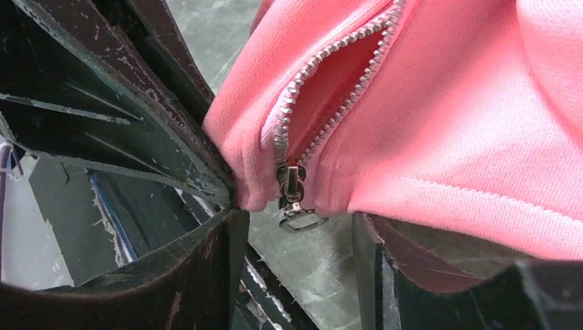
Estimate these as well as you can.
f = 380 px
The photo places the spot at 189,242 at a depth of 10 cm.
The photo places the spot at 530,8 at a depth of 10 cm.
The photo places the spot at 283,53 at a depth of 11 cm.
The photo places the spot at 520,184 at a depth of 11 cm.
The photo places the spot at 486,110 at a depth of 11 cm.
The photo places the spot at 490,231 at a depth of 11 cm.
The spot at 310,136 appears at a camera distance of 12 cm.
